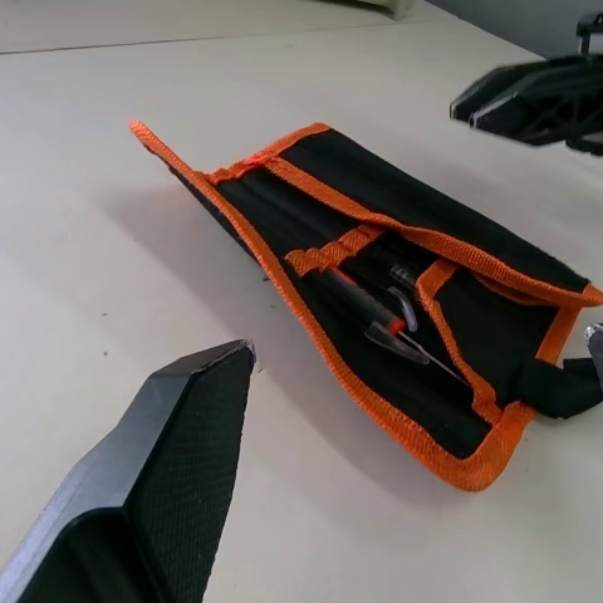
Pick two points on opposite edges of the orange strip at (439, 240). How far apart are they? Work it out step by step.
Actual size ~ 15.9 cm
Edge pixels: (273, 172), (596, 304)
Size in the image = sqrt((596 - 273)**2 + (304 - 172)**2) = 349 px
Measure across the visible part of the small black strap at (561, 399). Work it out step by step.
Actual size ~ 1.8 cm
Edge pixels: (560, 369), (562, 418)
Size in the image = sqrt((562 - 560)**2 + (418 - 369)**2) = 49 px
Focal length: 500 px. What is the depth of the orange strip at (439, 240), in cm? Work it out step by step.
Depth = focal length * actual size / size in the image = 500 * 15.9 / 349 = 22.8 cm
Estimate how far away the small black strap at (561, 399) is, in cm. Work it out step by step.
Depth = focal length * actual size / size in the image = 500 * 1.8 / 49 = 18.4 cm
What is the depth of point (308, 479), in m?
0.139
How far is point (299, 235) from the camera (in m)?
0.208
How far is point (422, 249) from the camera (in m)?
0.224
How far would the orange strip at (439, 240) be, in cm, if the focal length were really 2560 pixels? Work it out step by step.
Depth = focal length * actual size / size in the image = 2560 * 15.9 / 349 = 116.6 cm
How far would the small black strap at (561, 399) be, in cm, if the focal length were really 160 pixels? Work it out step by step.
Depth = focal length * actual size / size in the image = 160 * 1.8 / 49 = 5.9 cm
